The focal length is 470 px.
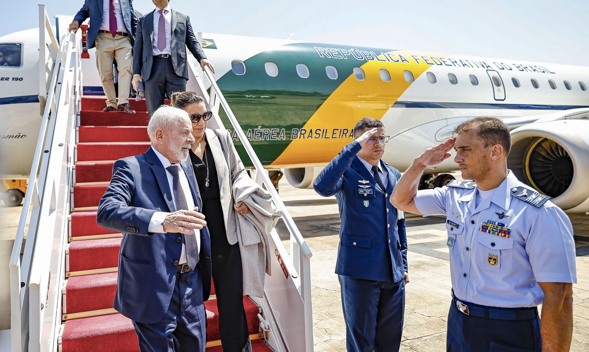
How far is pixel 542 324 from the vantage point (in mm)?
1691

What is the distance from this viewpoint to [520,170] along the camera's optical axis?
7.92m

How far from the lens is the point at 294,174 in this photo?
11.8m

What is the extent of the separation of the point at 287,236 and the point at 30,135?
14.4 feet

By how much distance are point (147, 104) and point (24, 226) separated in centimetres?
234

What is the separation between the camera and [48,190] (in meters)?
2.63

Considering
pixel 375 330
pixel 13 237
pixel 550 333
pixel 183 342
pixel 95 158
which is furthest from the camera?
pixel 13 237

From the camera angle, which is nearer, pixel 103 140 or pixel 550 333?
pixel 550 333

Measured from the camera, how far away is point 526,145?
7918 millimetres

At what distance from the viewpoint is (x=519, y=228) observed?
5.91ft

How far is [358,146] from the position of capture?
2.80 metres

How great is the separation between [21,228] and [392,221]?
6.72 ft

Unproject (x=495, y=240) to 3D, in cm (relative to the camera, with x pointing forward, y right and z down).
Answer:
(185, 79, 25)

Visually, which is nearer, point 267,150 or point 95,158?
point 95,158

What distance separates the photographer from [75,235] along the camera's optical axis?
3.60 meters

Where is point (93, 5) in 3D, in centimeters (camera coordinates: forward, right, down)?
(502, -215, -182)

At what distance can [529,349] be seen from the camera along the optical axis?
5.90 feet

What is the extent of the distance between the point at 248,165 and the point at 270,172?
6379 millimetres

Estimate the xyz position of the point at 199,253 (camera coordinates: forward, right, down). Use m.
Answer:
(2.22, -0.45, 0.36)

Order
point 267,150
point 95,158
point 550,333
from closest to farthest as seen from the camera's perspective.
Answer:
point 550,333
point 95,158
point 267,150

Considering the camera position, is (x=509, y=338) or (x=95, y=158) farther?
(x=95, y=158)

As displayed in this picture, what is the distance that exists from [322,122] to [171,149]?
606 cm

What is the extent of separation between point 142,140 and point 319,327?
2559 millimetres
